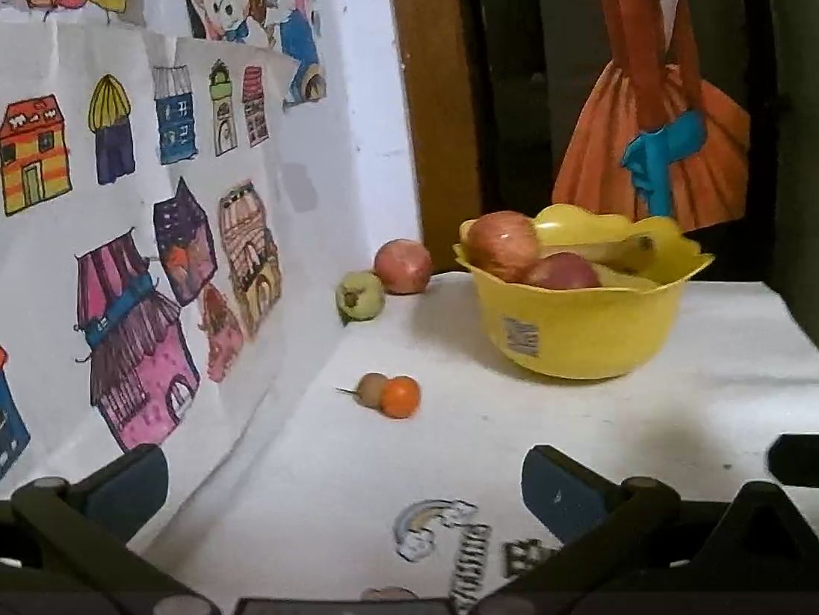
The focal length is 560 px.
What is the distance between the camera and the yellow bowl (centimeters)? 37.3 centimeters.
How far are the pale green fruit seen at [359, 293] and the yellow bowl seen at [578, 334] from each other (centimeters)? 25.1 centimeters.
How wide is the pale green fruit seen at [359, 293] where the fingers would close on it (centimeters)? 5.1 centimeters.
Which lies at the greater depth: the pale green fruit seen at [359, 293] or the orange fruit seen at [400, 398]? The pale green fruit.
